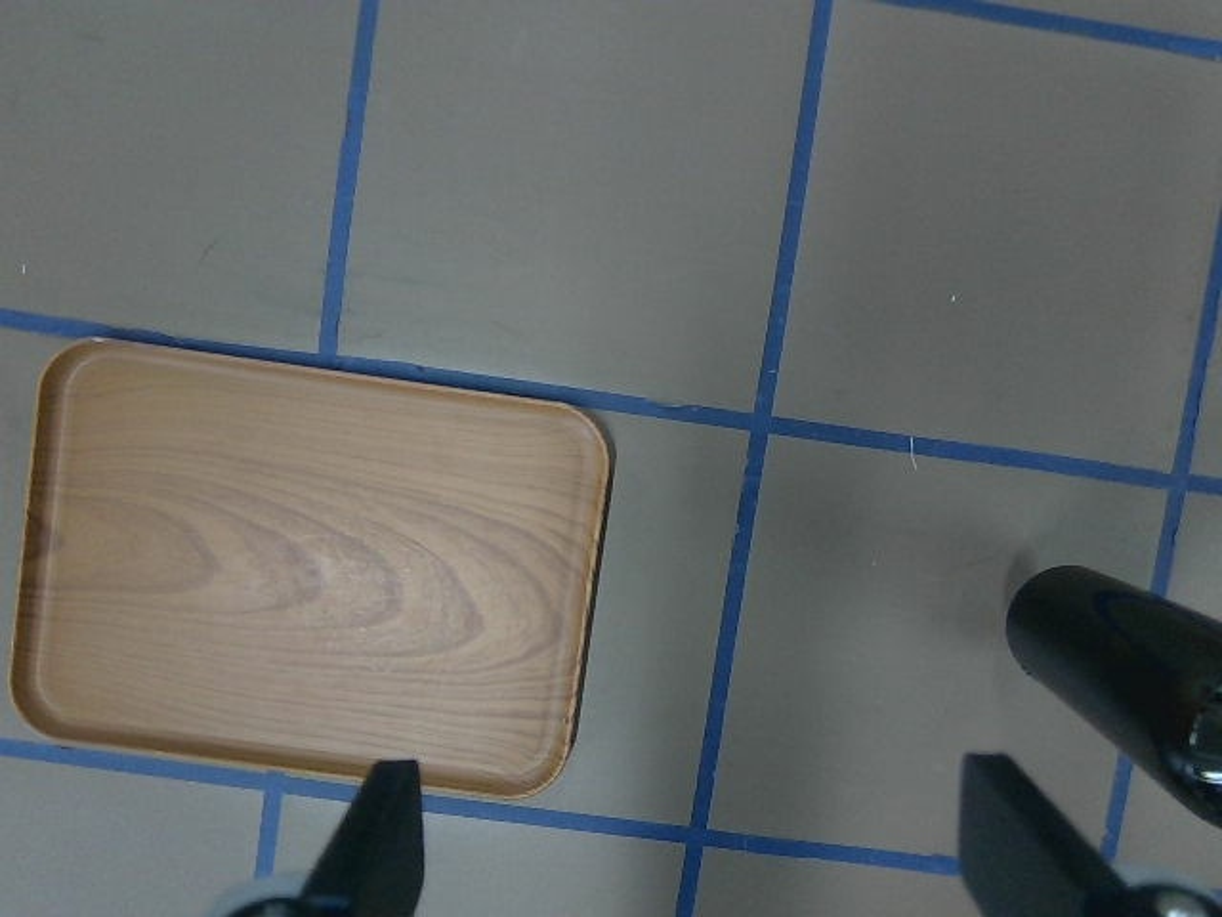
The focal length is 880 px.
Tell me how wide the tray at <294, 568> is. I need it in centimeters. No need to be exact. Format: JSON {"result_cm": 31}
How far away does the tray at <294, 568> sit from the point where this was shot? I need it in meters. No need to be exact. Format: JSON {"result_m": 0.49}
